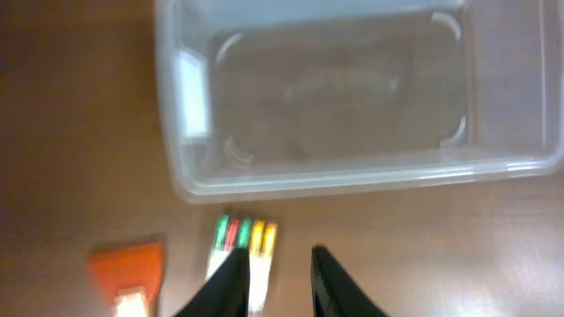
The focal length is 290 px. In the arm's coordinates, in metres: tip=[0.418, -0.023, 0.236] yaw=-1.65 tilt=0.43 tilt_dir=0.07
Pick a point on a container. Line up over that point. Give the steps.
Container: at (333, 96)
Spot straight below the gripper: (295, 181)
Gap right in the picture ≈ 0.042 m
Gap up in the picture ≈ 0.101 m
Picture right, in the arm's axes = (cos(yaw), sin(yaw)) = (cos(-1.65), sin(-1.65)) = (-0.079, -0.997)
Picture up, in the arm's axes = (-sin(yaw), cos(yaw)) = (0.997, -0.079)
Move = gap right · picture right + gap up · picture up = 0.042 · (-0.079, -0.997) + 0.101 · (0.997, -0.079) = (0.097, -0.050) m
Goal = tip + move = (0.418, -0.023) + (0.097, -0.050) = (0.515, -0.073) m
Length of the move = √(0.097² + (-0.050)²) = 0.109 m
Already lined up (within 0.02 m)? 0.109 ≥ 0.02, so no
